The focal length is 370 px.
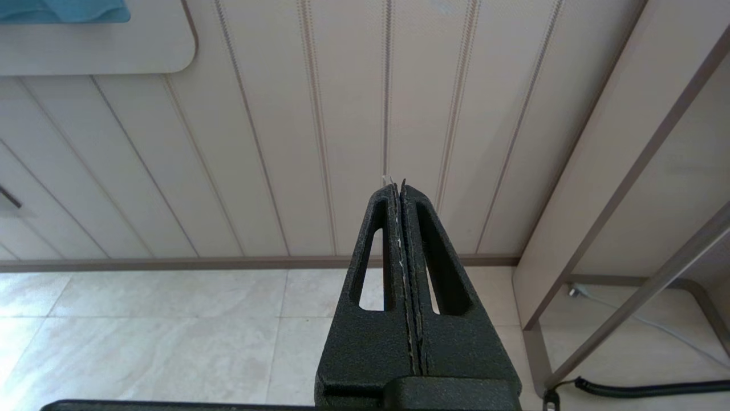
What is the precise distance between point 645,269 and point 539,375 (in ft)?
1.32

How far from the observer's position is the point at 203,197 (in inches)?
32.36

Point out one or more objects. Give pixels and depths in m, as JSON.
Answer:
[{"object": "tiled floor", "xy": [143, 337], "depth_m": 0.904}]

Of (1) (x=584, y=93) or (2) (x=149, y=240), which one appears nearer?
(1) (x=584, y=93)

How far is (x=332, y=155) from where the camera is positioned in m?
0.74

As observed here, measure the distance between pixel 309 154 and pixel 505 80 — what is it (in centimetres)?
38.1

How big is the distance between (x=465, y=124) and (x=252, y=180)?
447 mm

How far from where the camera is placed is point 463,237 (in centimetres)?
94.3

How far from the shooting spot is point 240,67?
1.975 feet

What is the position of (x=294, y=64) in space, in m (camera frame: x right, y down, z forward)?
(-0.115, -0.235, 0.602)

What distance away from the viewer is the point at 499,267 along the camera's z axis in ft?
3.38

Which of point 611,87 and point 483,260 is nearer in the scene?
point 611,87

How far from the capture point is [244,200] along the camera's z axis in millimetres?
833

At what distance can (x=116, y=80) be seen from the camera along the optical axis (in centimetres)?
61.2

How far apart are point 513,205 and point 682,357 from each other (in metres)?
0.53

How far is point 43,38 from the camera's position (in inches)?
21.57

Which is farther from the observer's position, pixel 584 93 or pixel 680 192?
pixel 680 192

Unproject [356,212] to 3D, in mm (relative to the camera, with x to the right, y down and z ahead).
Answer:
(-20, 6, 878)
